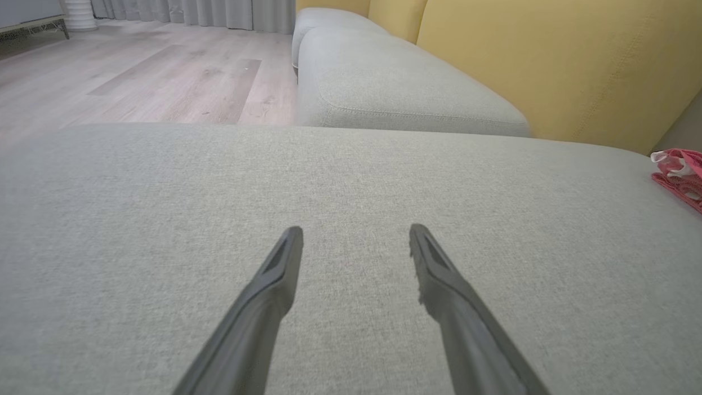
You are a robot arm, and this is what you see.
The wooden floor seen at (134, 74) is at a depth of 159.5 cm.
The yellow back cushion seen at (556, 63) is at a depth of 68.5 cm.
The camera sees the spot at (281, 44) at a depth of 275.7 cm.
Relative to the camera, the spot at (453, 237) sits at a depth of 22.4 cm.
